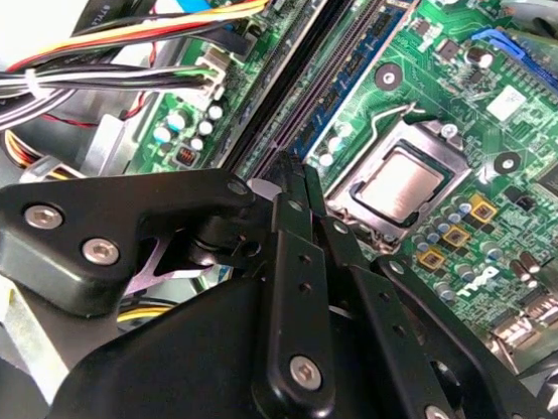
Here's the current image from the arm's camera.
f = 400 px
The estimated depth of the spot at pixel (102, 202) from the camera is 9 cm.
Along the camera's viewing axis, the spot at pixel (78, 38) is 12 cm out.
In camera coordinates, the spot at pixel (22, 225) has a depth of 7 cm.
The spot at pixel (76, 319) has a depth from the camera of 7 cm.
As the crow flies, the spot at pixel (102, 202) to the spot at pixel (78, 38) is 7 cm.
